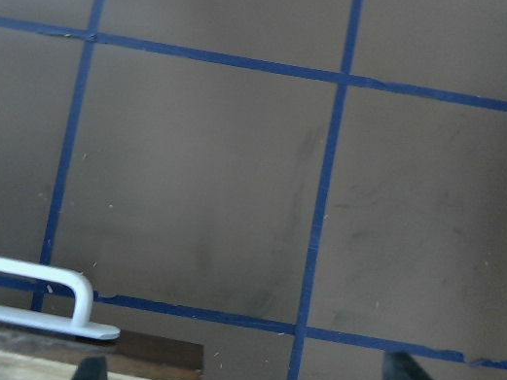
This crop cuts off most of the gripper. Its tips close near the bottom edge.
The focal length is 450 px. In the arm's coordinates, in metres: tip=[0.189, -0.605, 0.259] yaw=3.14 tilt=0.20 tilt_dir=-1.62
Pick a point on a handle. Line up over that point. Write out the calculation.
Handle: at (80, 327)
Where the gripper would land: (222, 289)
Error right in the image ≈ -0.089 m
Error up in the image ≈ -0.005 m
Image right, in the arm's axes = (cos(yaw), sin(yaw)) = (cos(3.14), sin(3.14)) = (-1.000, 0.002)
Image up, in the arm's axes = (-sin(yaw), cos(yaw)) = (-0.002, -1.000)
Move = error right * image right + error up * image up = -0.089 * (-1.000, 0.002) + (-0.005) * (-0.002, -1.000) = (0.089, 0.005) m
Goal = tip + move = (0.189, -0.605) + (0.089, 0.005) = (0.278, -0.600) m
Length of the move = sqrt(0.089^2 + 0.005^2) = 0.089 m
Already lined up (within 0.02 m)? 0.089 >= 0.02, so no
